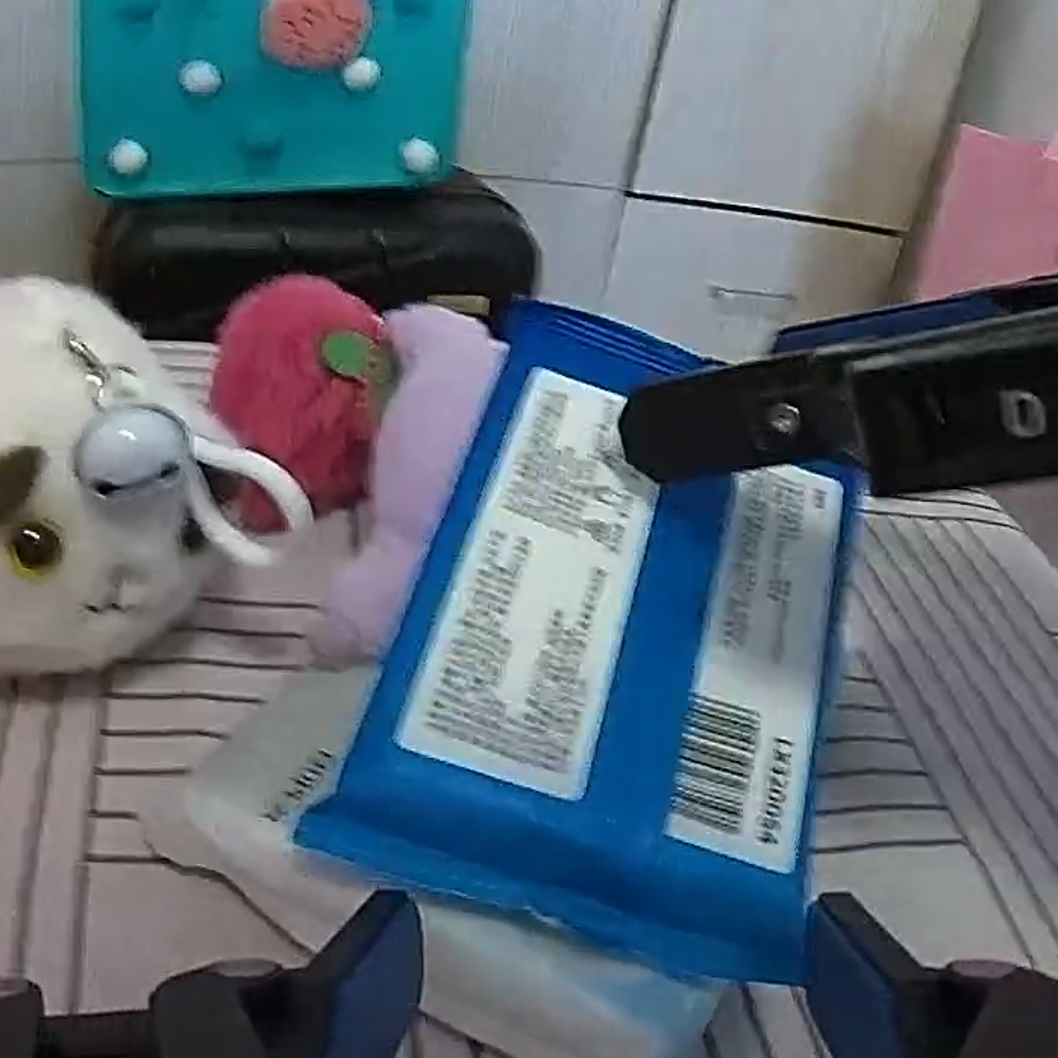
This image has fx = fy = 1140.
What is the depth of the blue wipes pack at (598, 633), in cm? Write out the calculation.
True size ≈ 7.2 cm
Endpoints: (418, 575), (828, 707)
Size in pixels = √((828 - 418)² + (707 - 575)²) = 431 px
Depth = focal length × true size / size in pixels = 1140 × 7.2 / 431 = 19.0 cm
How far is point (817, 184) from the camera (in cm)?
107.6
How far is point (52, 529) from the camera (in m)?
0.173
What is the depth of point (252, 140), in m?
0.730
